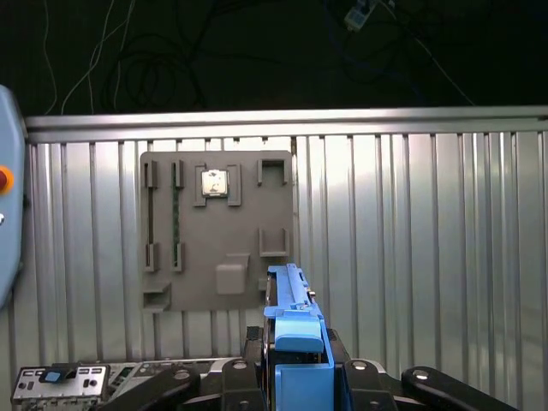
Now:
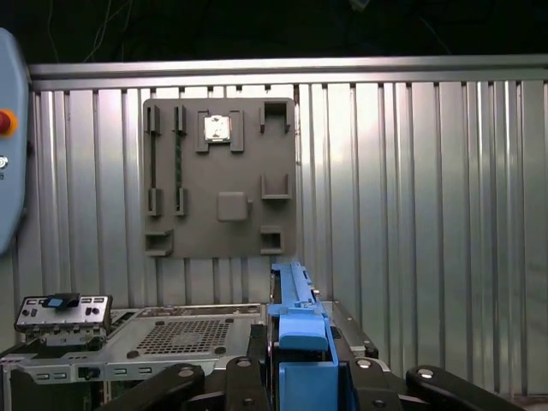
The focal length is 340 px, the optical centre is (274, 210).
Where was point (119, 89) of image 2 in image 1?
[116, 141]
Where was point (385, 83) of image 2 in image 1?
[382, 135]
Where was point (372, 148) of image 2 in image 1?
[369, 199]
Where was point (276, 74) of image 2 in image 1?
[273, 124]
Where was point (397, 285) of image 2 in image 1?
[394, 335]
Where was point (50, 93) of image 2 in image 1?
[46, 145]
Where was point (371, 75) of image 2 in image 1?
[368, 127]
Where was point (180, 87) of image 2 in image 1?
[177, 139]
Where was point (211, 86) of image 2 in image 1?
[208, 138]
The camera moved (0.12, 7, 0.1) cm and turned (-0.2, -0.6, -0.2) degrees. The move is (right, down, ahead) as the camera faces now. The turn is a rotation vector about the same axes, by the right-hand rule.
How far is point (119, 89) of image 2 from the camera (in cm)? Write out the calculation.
Same point in image 1: (116, 141)
Lens distortion: small
Corrected for the turn = (116, 141) rotated by (0.2, 0.6, 0.2) degrees = (120, 140)
Shift in y = 140 - 89 = 51 px
Pixels from centre = 140 - 210 = -70 px
Depth = (focal length × move down - pixels from centre × move ahead) / shift = (340 × 7 - (-70) × 0.1) / 51 = (2380 - (-7)) / 51 = 2387 / 51 = 46.8 cm
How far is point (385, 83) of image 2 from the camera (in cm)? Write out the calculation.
Same point in image 1: (382, 135)
Lens distortion: small
Corrected for the turn = (382, 135) rotated by (0.2, 0.6, 0.2) degrees = (386, 134)
Shift in y = 134 - 83 = 51 px
Pixels from centre = 134 - 210 = -76 px
Depth = (focal length × move down - pixels from centre × move ahead) / shift = (340 × 7 - (-76) × 0.1) / 51 = (2380 - (-7.6)) / 51 = 2387.6 / 51 = 46.8 cm
